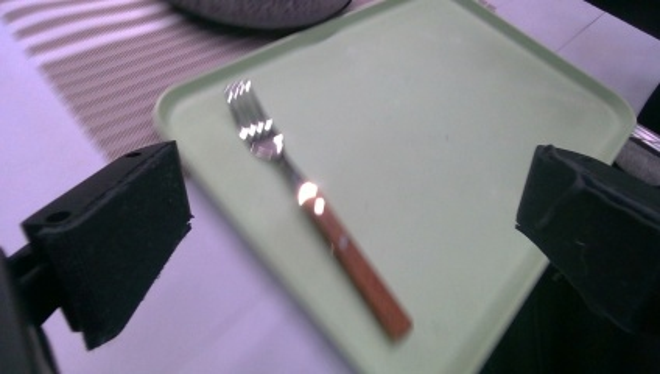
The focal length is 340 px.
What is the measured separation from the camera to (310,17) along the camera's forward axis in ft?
1.039

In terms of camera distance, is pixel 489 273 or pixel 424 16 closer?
pixel 489 273

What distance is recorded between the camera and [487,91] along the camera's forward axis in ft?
1.060

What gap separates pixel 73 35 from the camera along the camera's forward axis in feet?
0.885

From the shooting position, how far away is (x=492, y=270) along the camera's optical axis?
0.728 feet

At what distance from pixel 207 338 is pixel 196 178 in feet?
0.329

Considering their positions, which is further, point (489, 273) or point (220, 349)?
point (489, 273)

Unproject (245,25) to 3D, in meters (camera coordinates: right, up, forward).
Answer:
(-0.072, 0.139, 0.290)

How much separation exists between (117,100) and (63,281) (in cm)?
23.1

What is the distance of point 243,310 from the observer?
186mm

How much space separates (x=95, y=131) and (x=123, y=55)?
80 millimetres

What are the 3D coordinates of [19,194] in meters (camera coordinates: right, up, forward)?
(-0.181, -0.004, 0.196)

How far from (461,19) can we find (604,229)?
0.393 meters

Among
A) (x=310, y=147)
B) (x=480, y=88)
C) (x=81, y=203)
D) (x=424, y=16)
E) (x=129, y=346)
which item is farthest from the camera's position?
(x=424, y=16)

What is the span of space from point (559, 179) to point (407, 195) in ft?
0.552

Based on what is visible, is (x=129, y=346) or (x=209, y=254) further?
(x=209, y=254)

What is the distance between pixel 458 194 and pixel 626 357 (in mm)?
139

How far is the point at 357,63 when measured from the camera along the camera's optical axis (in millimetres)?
310

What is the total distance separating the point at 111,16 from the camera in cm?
28.9

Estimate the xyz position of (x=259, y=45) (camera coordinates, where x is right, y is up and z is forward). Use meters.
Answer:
(-0.062, 0.126, 0.301)

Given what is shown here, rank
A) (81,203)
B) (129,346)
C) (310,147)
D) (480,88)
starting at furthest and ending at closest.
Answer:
(480,88), (310,147), (129,346), (81,203)

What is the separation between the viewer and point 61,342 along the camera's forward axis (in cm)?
16.2

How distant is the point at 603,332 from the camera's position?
21.4cm
